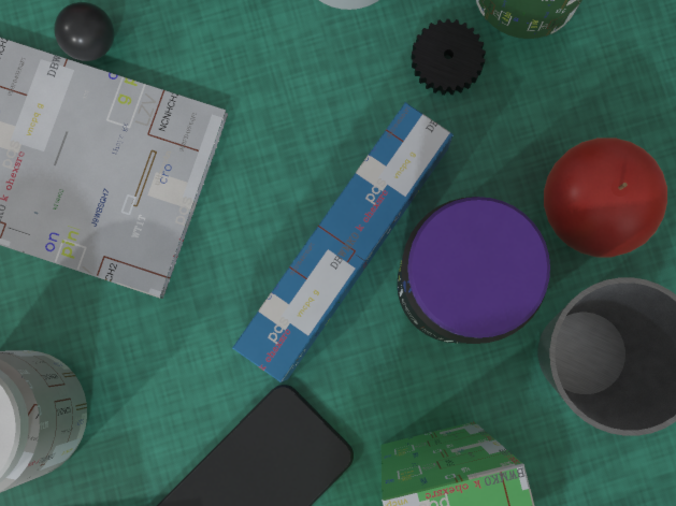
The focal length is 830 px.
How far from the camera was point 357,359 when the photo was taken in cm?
57.5

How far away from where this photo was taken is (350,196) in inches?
21.33

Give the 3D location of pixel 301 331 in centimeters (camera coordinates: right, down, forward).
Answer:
(-2.3, 5.0, 53.4)

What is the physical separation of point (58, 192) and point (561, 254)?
35.4 cm

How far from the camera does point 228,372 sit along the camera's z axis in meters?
0.579

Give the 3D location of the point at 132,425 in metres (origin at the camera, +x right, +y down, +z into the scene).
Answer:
(-0.142, 0.119, 0.578)

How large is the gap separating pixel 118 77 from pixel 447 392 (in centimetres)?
31.9

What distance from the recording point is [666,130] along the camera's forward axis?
58.1 centimetres

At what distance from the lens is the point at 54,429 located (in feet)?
1.699

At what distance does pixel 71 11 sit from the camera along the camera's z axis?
571 mm

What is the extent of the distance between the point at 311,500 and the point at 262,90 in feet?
0.943

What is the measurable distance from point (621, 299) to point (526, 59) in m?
0.191

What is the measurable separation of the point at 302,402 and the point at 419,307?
0.155 metres

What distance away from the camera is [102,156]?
58.9 centimetres

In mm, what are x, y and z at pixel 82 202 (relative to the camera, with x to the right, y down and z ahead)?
(-178, -35, 586)

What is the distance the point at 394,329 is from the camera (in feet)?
1.890

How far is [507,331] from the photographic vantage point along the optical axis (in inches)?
16.88
